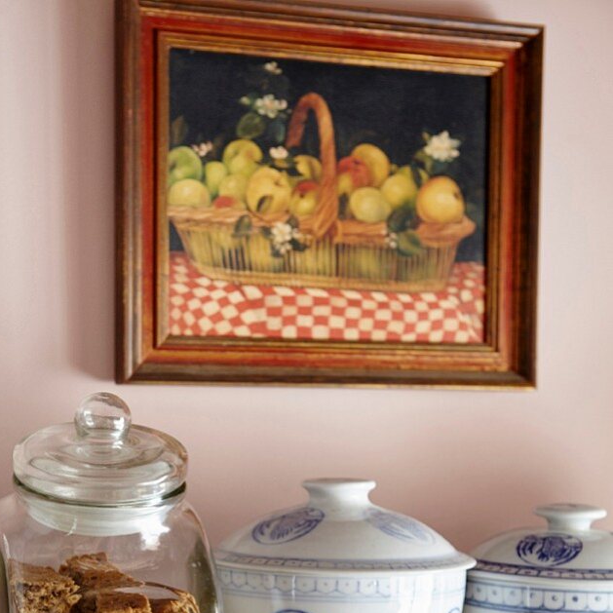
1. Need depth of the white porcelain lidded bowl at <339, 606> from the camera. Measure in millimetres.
~1223 millimetres
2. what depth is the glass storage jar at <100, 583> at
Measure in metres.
~1.168 metres
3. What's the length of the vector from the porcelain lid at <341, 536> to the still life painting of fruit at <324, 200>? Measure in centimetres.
~31.1 centimetres
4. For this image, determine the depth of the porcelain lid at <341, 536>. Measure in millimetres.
~1248 millimetres
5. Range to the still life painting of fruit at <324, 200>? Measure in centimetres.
~142.3 centimetres
